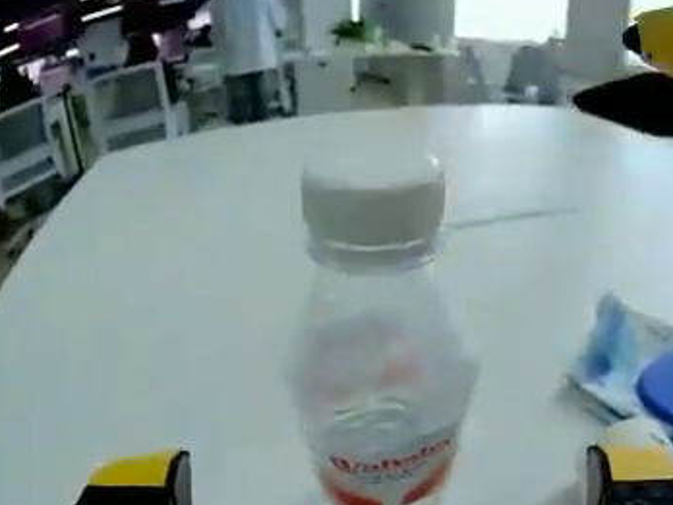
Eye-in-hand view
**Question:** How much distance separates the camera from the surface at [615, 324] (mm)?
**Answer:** approx. 249 mm

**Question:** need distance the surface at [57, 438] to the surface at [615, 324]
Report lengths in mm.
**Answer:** approx. 413 mm

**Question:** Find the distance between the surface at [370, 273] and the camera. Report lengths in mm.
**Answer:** approx. 86 mm

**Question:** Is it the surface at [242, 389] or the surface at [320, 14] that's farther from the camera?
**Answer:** the surface at [320, 14]

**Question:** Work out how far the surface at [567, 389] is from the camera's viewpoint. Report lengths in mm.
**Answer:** approx. 229 mm

